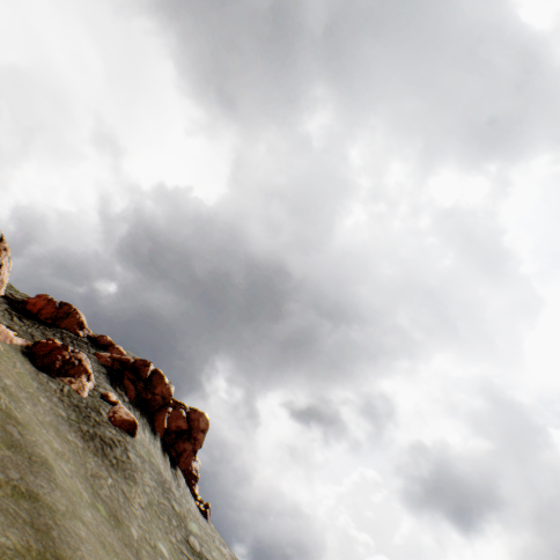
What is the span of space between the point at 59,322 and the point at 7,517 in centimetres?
3687

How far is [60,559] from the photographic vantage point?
1237cm

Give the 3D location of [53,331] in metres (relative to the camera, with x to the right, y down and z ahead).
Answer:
(-24.78, 5.35, 41.46)

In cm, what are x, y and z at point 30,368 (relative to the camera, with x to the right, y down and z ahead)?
(-1916, 658, 2937)

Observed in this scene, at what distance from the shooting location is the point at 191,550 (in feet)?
93.3

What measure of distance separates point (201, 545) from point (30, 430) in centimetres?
1786

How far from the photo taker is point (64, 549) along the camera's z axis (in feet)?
42.6

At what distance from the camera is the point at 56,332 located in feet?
136

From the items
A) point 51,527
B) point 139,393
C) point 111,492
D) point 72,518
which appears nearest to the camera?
point 51,527

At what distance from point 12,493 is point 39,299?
39.3 meters

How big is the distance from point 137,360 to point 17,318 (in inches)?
505

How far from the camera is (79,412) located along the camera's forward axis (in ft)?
96.3

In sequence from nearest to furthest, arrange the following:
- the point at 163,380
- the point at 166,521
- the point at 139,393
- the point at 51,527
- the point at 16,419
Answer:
the point at 51,527, the point at 16,419, the point at 166,521, the point at 139,393, the point at 163,380

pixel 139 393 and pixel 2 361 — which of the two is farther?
pixel 139 393

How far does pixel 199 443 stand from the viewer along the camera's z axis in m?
51.9

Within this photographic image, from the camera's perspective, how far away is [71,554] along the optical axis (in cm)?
1299

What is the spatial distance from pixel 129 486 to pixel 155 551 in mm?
4861

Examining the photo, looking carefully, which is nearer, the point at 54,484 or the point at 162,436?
the point at 54,484

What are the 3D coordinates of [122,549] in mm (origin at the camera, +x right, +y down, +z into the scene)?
(-7504, 12595, 18904)

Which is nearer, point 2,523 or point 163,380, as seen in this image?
point 2,523

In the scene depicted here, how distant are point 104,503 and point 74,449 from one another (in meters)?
4.37

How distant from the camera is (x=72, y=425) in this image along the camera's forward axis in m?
27.2

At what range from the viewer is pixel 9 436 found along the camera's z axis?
1673cm
